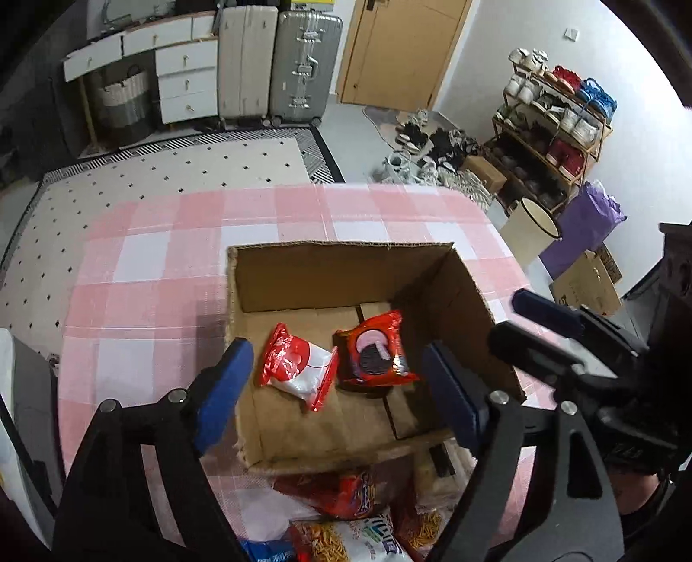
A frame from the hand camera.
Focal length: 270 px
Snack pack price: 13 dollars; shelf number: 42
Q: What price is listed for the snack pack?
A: 13 dollars
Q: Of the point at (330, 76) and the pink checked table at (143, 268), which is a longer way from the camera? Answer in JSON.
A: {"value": "point at (330, 76)"}
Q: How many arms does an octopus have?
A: An octopus has eight arms.
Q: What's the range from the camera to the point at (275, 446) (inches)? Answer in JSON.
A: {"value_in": 7.9}
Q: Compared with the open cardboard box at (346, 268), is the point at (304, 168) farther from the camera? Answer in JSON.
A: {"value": true}
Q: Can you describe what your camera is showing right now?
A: My gripper is over an open cardboard box holding two snack packs on a checked tablecloth, with suitcases, a door and a shoe rack in the room behind.
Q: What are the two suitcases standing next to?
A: A white chest of drawers
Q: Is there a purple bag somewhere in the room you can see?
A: Yes, there is a purple bag on the right side of the room.
